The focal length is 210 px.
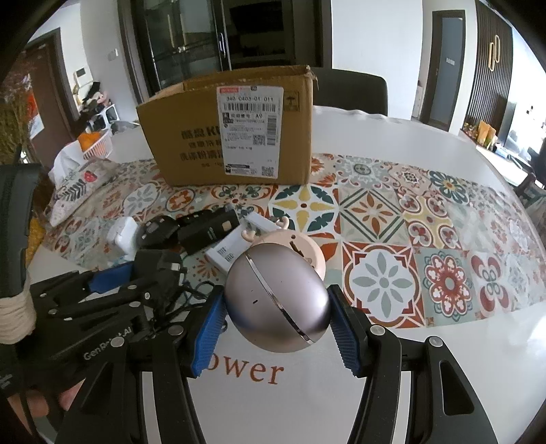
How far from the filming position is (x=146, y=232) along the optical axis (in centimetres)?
22.5

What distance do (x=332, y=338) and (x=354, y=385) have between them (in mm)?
49

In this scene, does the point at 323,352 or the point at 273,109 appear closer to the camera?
the point at 323,352

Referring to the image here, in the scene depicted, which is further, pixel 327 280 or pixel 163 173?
pixel 163 173

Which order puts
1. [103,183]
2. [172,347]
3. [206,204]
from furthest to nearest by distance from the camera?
1. [103,183]
2. [206,204]
3. [172,347]

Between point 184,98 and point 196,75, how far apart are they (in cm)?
159.6

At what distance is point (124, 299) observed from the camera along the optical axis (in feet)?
0.33

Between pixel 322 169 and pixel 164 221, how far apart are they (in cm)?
24.6

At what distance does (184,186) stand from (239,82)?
19.8cm

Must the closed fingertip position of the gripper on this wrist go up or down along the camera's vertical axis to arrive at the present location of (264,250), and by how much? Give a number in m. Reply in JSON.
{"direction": "up", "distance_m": 0.028}

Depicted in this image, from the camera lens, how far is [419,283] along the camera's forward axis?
0.19 metres

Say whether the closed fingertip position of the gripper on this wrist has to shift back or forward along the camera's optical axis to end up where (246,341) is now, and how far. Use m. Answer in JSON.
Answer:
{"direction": "forward", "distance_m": 0.041}

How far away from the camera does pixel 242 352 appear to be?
0.16m

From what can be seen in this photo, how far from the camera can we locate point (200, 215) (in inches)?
9.45

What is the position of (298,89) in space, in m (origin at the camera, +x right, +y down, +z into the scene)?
(0.023, -0.154, 0.184)

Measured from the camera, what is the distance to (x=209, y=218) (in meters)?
0.23

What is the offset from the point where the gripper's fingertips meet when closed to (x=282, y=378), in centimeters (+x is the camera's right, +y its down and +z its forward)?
(0.4, 8.4, 1.7)

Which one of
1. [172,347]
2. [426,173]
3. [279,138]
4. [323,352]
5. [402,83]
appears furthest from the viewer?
[402,83]

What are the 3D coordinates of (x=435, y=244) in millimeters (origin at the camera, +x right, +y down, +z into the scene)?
(207, 12, 216)

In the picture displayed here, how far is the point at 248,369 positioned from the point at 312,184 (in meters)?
0.25

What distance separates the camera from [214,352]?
0.16 meters

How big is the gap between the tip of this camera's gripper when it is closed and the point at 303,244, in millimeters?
69

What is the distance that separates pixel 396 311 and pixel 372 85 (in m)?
0.78

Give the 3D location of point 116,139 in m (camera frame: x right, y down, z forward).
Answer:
(-0.646, -0.387, 0.606)

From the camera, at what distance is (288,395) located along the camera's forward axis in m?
0.14

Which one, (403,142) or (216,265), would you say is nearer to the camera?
(216,265)

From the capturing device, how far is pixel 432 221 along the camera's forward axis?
0.788 feet
